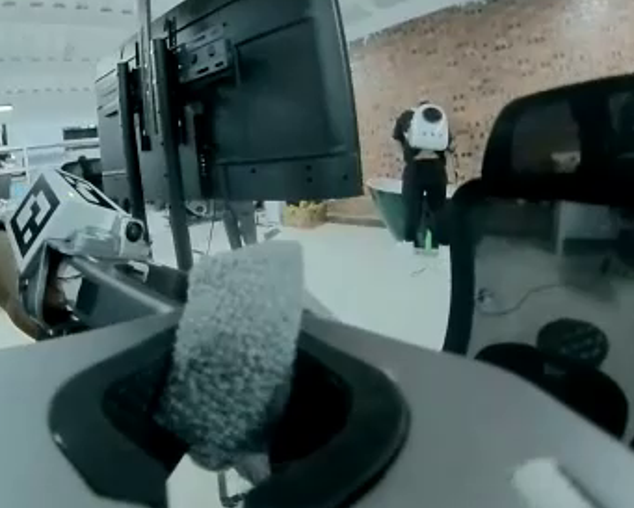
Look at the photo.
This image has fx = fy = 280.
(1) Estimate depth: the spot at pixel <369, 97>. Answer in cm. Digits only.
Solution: 323.1
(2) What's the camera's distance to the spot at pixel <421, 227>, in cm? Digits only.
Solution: 293.7
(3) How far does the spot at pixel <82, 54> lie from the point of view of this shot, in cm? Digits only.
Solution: 224.5
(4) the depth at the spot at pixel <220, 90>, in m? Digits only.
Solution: 0.659
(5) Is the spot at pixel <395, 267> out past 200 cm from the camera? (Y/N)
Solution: Y
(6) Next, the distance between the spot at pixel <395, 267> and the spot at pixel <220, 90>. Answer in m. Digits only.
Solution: 2.430
